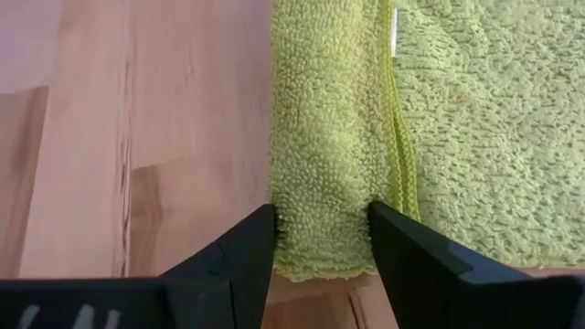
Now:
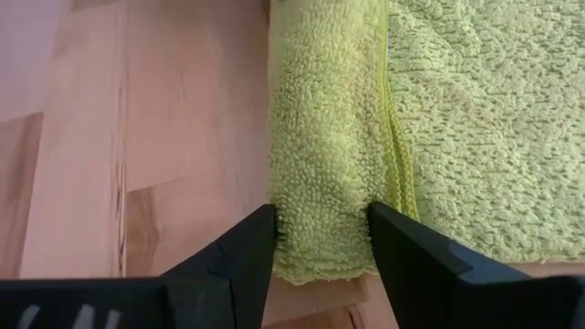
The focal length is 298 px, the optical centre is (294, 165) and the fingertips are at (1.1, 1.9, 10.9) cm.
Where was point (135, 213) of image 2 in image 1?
[140, 191]
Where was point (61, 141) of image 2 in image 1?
[66, 115]
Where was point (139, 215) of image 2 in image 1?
[144, 193]
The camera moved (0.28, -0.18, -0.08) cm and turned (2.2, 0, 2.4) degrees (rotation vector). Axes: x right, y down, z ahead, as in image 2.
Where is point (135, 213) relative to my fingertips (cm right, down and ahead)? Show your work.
In image 1: (140, 191)
Lens distortion: small
Without the rotation = (140, 191) rotated by (-2.2, 0, -2.4) degrees = (141, 209)
Parallax in x = 141 - 135 = 6 px, too small to triangulate
Depth ≈ 11.9 cm
Right of the camera = (x - centre x) * depth / focal length = (135 - 294) * 11.9 / 298 = -6.3 cm
Down from the camera = (y - centre y) * depth / focal length = (213 - 165) * 11.9 / 298 = 1.9 cm
Offset = (right, down, depth) - fingertips = (-6.3, 1.9, 11.9) - (1.1, 1.9, 10.9) = (-7.4, 0.0, 1.0) cm
Would the fingertips close on that exact spot? no
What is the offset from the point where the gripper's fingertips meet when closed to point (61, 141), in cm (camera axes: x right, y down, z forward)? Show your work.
In image 1: (66, 115)
Lens distortion: small
Without the rotation = (66, 115) rotated by (-2.2, 0, -2.4) degrees = (66, 136)
Parallax in x = 66 - 61 = 5 px, too small to triangulate
Depth ≈ 13.5 cm
Right of the camera = (x - centre x) * depth / focal length = (61 - 294) * 13.5 / 298 = -10.6 cm
Down from the camera = (y - centre y) * depth / focal length = (141 - 165) * 13.5 / 298 = -1.1 cm
Offset = (right, down, depth) - fingertips = (-10.6, -1.1, 13.5) - (1.1, 1.9, 10.9) = (-11.7, -3.0, 2.6) cm
Would the fingertips close on that exact spot? no
